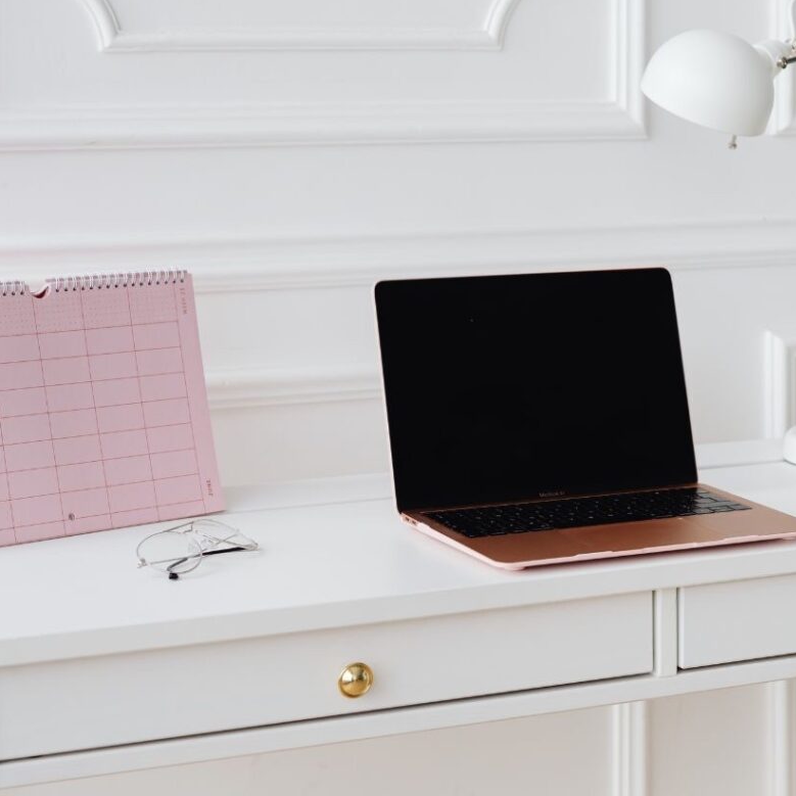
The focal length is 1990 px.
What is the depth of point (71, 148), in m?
1.971
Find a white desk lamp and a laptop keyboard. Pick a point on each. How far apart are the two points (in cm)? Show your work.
White desk lamp: at (747, 106), depth ≈ 183.4 cm
Laptop keyboard: at (582, 513), depth ≈ 179.4 cm
Gap in the image plane ≈ 39.9 cm
Depth gap = 183.4 - 179.4 = 4.0 cm
Straight-line distance = sqrt(gap in the image plane^2 + depth gap^2) = sqrt(39.9^2 + 4.0^2) = 40.1 cm
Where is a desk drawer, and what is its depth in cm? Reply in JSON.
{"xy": [315, 671], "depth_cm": 159.1}
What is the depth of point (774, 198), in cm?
222.6
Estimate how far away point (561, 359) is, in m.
1.891
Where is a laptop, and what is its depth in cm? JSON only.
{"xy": [550, 419], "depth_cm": 187.5}
